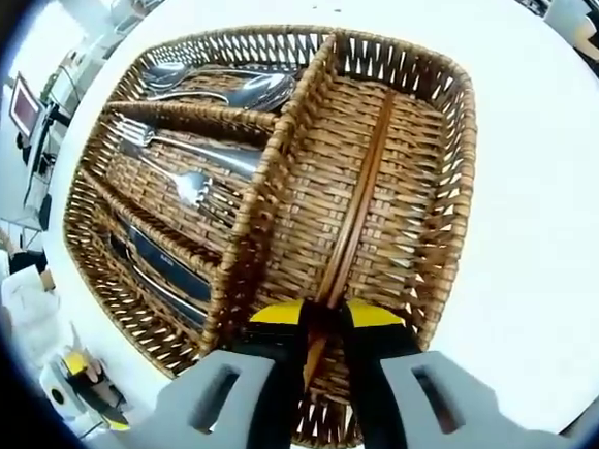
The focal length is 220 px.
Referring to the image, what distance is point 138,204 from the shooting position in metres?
0.160

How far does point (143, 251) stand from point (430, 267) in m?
0.209

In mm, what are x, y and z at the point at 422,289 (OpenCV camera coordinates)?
(60, 33, 93)

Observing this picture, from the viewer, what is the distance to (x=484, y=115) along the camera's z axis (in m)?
0.118

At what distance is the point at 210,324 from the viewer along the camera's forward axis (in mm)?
92

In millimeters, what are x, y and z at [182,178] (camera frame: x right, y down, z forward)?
(-93, -35, 152)

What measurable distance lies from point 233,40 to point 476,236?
0.248 m

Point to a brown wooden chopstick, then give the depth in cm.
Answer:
(359, 201), 12.3 cm

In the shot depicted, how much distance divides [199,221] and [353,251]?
106 mm

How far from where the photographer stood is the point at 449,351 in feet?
0.347

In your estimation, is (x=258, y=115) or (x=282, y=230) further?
(x=282, y=230)

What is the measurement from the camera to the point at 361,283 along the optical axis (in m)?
0.119

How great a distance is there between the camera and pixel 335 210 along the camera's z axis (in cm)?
12.6

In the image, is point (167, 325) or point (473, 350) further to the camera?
point (167, 325)

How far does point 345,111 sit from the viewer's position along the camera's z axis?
13.2cm

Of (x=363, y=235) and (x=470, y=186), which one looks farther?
(x=363, y=235)

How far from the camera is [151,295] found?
14.9cm

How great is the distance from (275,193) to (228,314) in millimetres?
70

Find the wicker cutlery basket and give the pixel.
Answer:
(447, 218)
